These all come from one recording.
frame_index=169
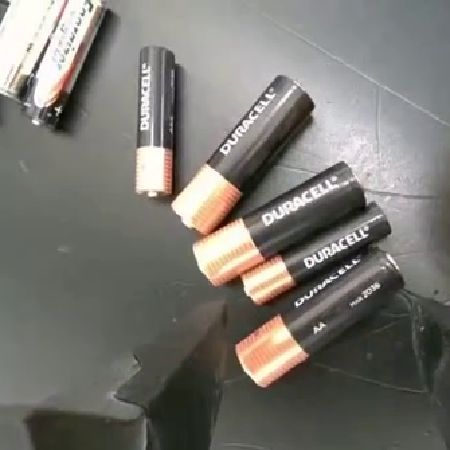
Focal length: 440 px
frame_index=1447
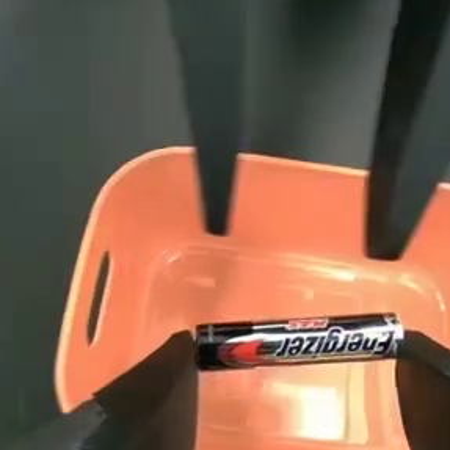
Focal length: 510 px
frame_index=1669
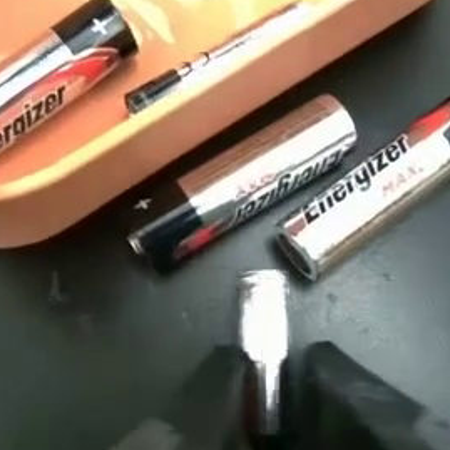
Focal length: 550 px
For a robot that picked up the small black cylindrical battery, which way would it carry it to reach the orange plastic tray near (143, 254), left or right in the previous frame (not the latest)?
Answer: Left
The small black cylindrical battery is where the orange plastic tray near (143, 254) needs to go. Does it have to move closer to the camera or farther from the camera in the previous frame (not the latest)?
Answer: Closer
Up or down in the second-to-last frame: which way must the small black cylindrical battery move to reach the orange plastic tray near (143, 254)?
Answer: Up
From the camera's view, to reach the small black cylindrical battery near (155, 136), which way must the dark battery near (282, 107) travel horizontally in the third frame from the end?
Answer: Left
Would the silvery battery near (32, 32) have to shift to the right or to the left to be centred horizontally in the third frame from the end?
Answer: Right
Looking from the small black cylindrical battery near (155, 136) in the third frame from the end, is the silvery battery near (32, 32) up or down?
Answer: Up
